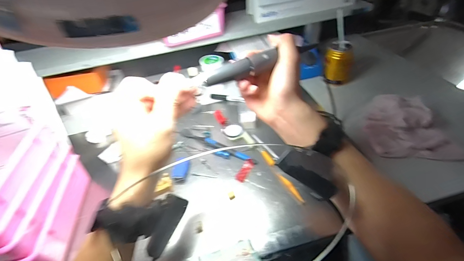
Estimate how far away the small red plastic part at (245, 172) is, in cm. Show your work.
Opposite edges: (251, 159), (238, 181)
Actual size ≈ 4.6 cm
Size in pixels = sqrt((251 - 238)^2 + (181 - 159)^2) = 26 px
Focal length ≈ 220 px
Depth = focal length * actual size / size in pixels = 220 * 4.6 / 26 = 38.9 cm
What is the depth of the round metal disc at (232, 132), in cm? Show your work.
Opposite edges: (223, 133), (242, 128)
Actual size ≈ 4.1 cm
Size in pixels = sqrt((242 - 223)^2 + (133 - 128)^2) = 20 px
Depth = focal length * actual size / size in pixels = 220 * 4.1 / 20 = 45.1 cm
